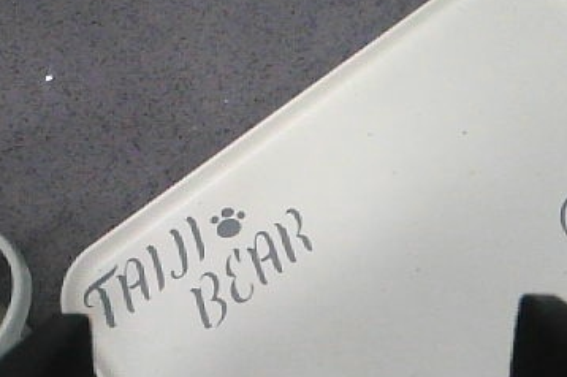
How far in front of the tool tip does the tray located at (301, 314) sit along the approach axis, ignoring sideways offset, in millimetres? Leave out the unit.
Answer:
279
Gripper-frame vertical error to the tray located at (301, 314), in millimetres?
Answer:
down 174
